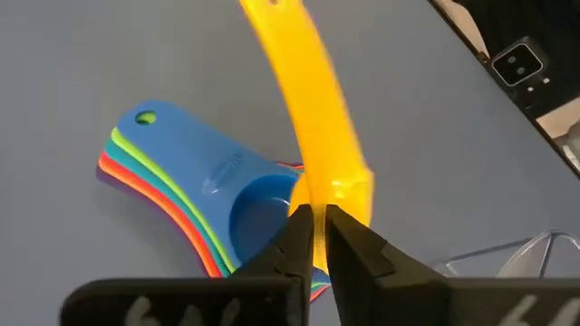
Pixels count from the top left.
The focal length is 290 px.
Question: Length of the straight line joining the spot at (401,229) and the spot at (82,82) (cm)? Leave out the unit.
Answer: 26.9

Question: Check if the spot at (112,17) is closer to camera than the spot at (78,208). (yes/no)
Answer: no

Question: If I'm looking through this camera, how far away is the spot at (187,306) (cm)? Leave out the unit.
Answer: 3.5

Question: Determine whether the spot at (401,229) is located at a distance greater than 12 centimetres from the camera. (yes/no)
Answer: yes

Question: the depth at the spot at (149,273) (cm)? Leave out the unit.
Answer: 17.5

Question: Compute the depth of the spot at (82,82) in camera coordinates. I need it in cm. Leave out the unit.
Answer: 19.4

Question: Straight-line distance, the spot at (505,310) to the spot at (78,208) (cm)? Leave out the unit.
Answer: 20.5

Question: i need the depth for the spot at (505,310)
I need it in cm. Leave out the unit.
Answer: 3.6

